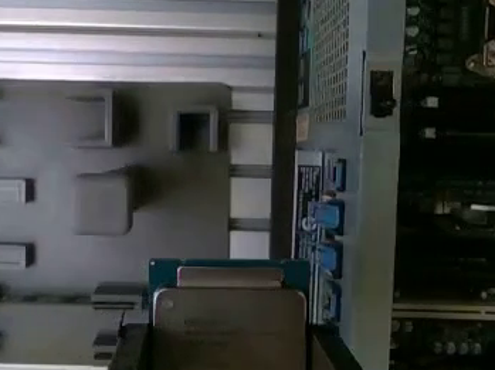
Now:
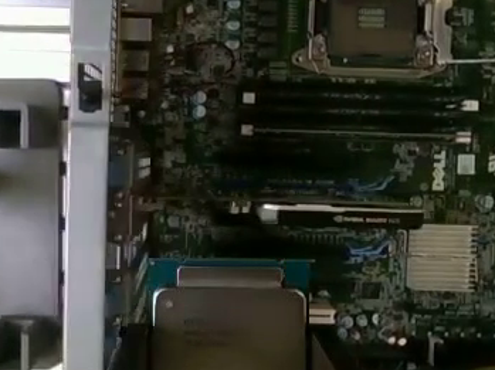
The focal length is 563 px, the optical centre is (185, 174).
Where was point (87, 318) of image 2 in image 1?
[374, 314]
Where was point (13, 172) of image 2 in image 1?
[185, 174]
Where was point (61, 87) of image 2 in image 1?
[231, 90]
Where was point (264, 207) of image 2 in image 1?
[471, 208]
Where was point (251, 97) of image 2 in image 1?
[435, 101]
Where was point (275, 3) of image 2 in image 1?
[450, 10]
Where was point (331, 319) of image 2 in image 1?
out of view
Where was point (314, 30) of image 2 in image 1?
[488, 36]
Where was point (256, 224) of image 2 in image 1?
[429, 224]
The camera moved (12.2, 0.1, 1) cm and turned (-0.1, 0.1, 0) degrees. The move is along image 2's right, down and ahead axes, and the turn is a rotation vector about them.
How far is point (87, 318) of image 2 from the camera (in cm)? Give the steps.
Match in image 1: (374, 314)
Lens distortion: small
With the camera's turn undone = (374, 314) rotated by (0.1, -0.1, 0) degrees = (373, 313)
Shift in x = 373 - 87 = 286 px
Pixels from centre = 373 - 185 = 188 px
Depth = (focal length * move right - pixels from centre * move ahead) / shift = (563 * 12.2 - 188 * 1) / 286 = (6868.6 - 188) / 286 = 6680.6 / 286 = 23.4 cm
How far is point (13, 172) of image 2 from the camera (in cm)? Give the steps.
Match in image 1: (185, 174)
Lens distortion: small
With the camera's turn undone = (185, 174) rotated by (0.1, -0.1, 0) degrees = (184, 173)
Shift in x = 184 - 13 = 171 px
Pixels from centre = 184 - 185 = -1 px
Depth = (focal length * move right - pixels from centre * move ahead) / shift = (563 * 12.2 - (-1) * 1) / 171 = (6868.6 - (-1)) / 171 = 6869.6 / 171 = 40.2 cm
